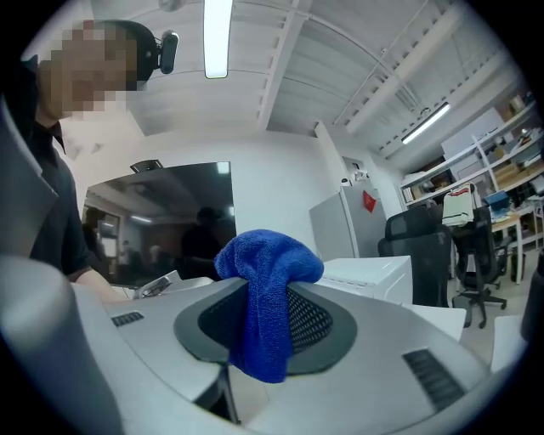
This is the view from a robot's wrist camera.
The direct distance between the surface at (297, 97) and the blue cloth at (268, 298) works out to 2.03 meters.
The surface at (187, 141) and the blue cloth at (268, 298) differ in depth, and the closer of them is the blue cloth at (268, 298).
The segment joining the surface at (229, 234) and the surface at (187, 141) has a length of 1.41 meters.
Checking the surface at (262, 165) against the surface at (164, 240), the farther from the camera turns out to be the surface at (262, 165).
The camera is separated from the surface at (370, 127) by 1.74 meters.
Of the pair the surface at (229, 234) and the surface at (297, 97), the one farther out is the surface at (297, 97).
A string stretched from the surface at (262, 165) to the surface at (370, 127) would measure 2.24 meters.
